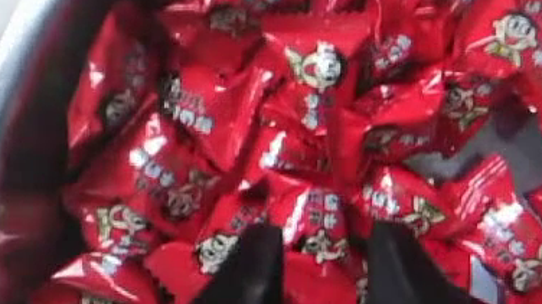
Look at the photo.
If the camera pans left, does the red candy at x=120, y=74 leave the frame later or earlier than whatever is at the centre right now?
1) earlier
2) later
2
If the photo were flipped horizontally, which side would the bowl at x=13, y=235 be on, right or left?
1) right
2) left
1
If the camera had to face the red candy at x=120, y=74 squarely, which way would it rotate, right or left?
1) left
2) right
1
